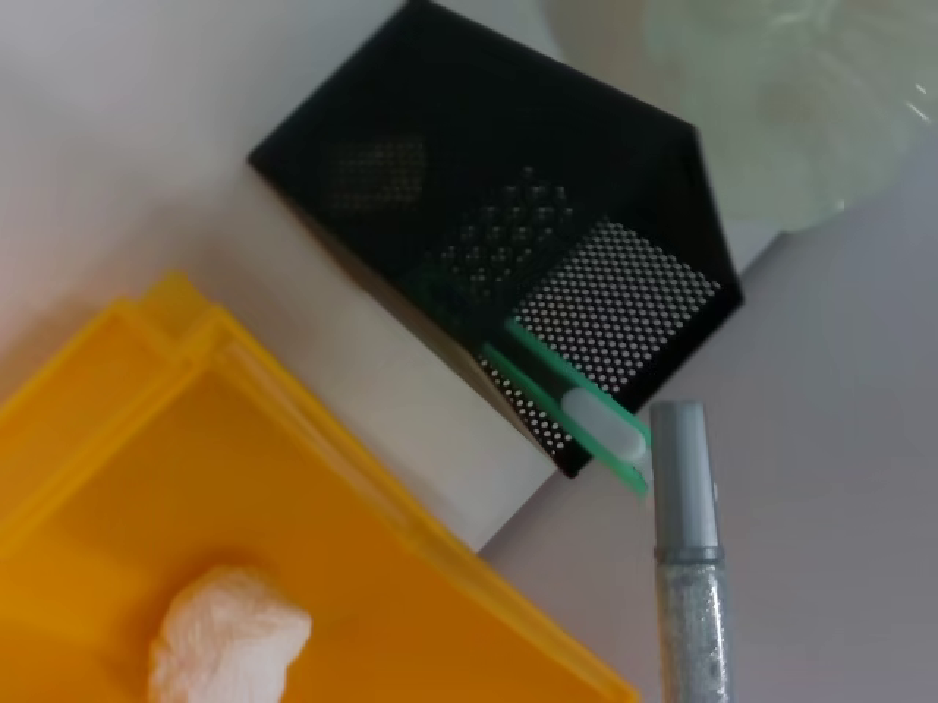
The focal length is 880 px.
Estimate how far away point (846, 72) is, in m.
0.385
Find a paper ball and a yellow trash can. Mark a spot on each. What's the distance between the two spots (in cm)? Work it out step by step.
Paper ball: pixel (229, 639), depth ~ 29.9 cm
Yellow trash can: pixel (220, 482), depth ~ 30.9 cm
Gap across the image ~ 5.1 cm
Depth gap = 30.9 - 29.9 = 1.0 cm
Distance = sqrt(gap across the image**2 + depth gap**2) = sqrt(5.1**2 + 1.0**2) = 5.2 cm
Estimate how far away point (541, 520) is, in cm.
45.0
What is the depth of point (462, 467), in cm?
40.5
